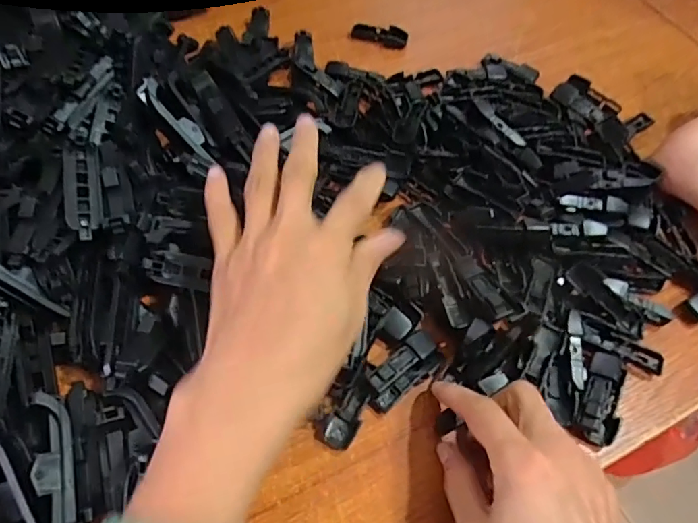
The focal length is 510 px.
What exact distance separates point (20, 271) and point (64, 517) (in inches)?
5.18

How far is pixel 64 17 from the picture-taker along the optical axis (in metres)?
0.35

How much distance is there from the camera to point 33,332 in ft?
0.93

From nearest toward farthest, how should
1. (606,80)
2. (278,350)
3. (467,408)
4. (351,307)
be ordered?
1. (278,350)
2. (351,307)
3. (467,408)
4. (606,80)

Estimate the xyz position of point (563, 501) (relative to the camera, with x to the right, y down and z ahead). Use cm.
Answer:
(9.0, 10.0, 21.3)

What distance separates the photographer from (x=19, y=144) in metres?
0.31

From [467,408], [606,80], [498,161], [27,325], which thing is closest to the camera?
[467,408]

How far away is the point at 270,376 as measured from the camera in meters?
0.21

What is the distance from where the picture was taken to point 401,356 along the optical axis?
30.0 centimetres

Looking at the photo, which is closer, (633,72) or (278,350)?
(278,350)

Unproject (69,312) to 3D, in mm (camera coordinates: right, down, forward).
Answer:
(-160, 29, 291)

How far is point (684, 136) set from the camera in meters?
0.37

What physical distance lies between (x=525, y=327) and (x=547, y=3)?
1.192 ft

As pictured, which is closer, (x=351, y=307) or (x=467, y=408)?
(x=351, y=307)

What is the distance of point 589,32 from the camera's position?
487 mm

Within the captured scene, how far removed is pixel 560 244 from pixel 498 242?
0.04 meters

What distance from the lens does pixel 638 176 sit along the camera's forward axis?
368 mm

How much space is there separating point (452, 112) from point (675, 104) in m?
0.21

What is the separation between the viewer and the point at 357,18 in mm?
481

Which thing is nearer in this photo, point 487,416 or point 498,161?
point 487,416

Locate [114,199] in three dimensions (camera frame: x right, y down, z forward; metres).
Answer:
(-0.138, -0.037, 0.300)

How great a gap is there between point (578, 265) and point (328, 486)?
0.21 meters

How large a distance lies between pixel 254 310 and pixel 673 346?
27.1cm
